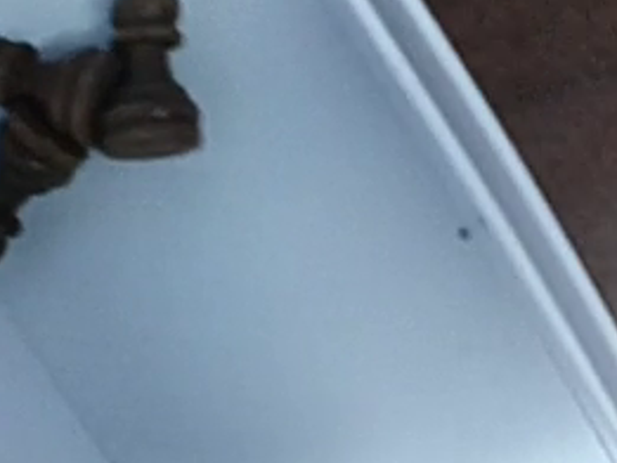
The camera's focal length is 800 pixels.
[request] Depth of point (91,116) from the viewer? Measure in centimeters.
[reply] 12
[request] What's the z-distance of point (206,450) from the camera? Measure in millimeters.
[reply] 135
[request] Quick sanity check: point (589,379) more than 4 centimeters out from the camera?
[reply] Yes.
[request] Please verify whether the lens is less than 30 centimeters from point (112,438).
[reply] Yes.
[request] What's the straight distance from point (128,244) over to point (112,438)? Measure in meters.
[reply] 0.03
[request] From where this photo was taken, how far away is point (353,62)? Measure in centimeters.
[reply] 13
